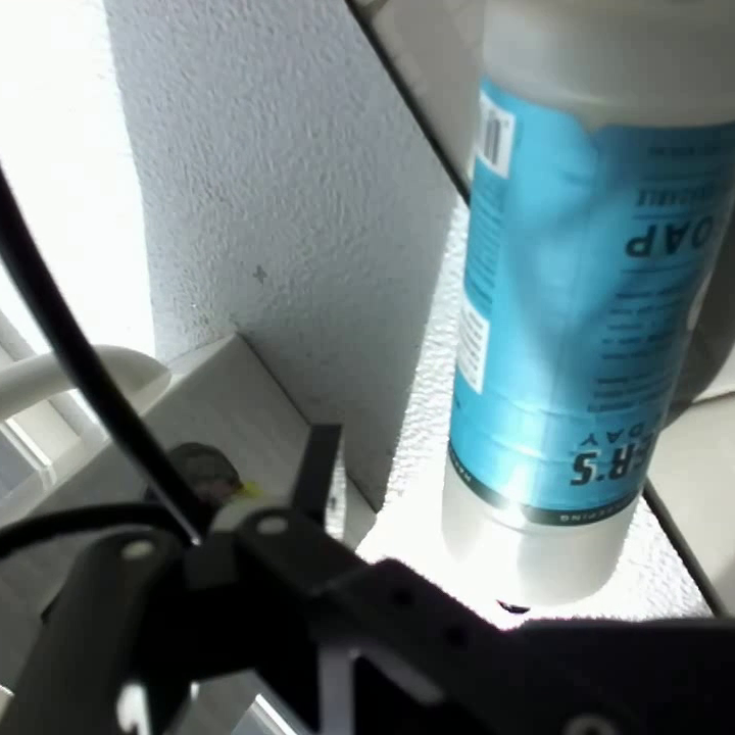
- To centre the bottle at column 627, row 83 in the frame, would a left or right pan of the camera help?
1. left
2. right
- 2.
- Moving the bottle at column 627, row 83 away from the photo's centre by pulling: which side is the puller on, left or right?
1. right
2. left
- 1.
